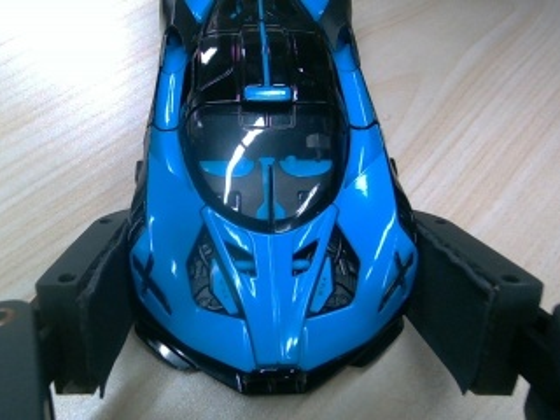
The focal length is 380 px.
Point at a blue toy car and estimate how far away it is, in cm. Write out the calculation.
Pixel: (273, 252)
Edge pixels: (135, 196), (405, 196)
Span in pixels = 405 - 135 = 270 px
True span ≈ 5.9 cm
Distance = focal length * true span / span in pixels = 380 * 5.9 / 270 = 8.3 cm
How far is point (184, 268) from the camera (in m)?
0.08
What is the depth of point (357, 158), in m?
0.09
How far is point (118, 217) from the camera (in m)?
0.09
